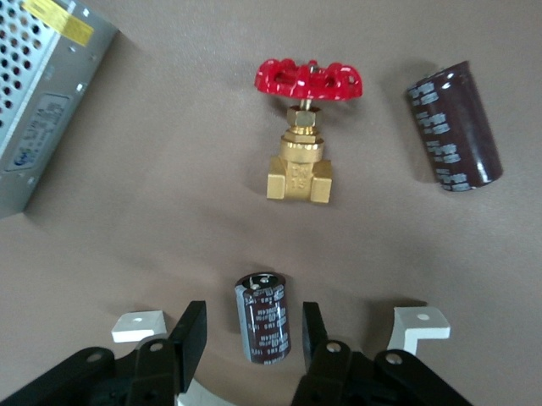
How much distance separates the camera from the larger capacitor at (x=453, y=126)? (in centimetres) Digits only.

16.4

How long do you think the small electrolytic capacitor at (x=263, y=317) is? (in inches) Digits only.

2.1

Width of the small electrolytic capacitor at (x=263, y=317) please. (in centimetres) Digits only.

2.7

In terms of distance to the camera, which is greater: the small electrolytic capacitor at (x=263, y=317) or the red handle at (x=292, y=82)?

small electrolytic capacitor

